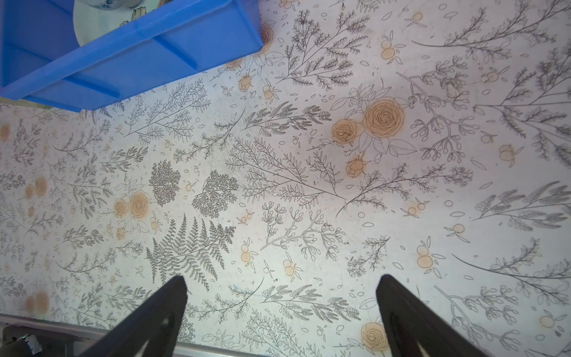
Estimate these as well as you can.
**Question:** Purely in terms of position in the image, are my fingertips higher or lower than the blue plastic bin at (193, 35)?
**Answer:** Lower

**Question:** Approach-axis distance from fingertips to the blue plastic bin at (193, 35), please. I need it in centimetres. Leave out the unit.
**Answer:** 19.6

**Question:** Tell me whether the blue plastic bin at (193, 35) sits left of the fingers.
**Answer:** Yep

